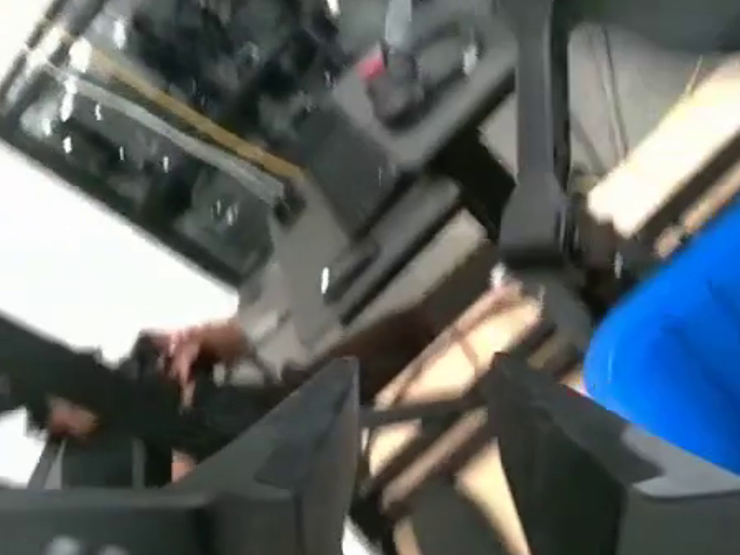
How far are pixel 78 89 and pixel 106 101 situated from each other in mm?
150

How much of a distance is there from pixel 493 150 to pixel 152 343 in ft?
2.498

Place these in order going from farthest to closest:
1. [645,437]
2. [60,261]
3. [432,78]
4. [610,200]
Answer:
[60,261]
[432,78]
[610,200]
[645,437]

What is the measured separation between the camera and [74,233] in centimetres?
314.2

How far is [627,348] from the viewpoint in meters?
0.298

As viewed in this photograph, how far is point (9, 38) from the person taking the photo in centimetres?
283.8

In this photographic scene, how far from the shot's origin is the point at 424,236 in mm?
815

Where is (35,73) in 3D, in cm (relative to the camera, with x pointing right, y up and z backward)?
(-184.6, 112.8, -298.8)

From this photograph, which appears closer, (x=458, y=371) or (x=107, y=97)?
(x=458, y=371)

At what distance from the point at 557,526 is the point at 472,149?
29.09 inches

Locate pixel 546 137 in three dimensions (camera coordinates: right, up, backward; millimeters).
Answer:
(157, 124, -475)

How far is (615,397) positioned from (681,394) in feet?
0.187

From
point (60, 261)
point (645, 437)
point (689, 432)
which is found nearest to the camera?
point (645, 437)

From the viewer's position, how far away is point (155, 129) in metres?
3.270

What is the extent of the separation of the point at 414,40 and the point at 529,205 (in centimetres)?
53.1

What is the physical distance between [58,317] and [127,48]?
1.560m

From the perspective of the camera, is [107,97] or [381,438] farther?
[107,97]

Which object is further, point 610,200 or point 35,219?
point 35,219

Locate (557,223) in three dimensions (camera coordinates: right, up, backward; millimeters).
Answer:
(159, 46, -452)

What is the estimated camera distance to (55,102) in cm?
309.0

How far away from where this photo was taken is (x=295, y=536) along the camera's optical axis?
56mm

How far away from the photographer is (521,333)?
1.994 ft

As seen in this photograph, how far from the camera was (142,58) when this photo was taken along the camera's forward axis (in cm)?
314.0
